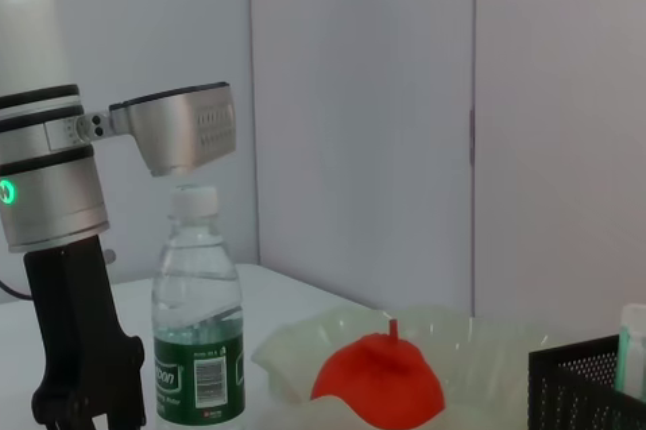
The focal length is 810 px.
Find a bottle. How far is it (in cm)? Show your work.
Pixel: (197, 317)
Edges: (154, 326), (242, 323)
Size in the image = sqrt((242 - 154)^2 + (326 - 323)^2) = 88 px
True size ≈ 5.7 cm
Depth = focal length * true size / size in the image = 810 * 5.7 / 88 = 52.5 cm
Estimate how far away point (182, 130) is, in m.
0.437
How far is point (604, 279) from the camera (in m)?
0.603
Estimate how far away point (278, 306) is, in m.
0.884
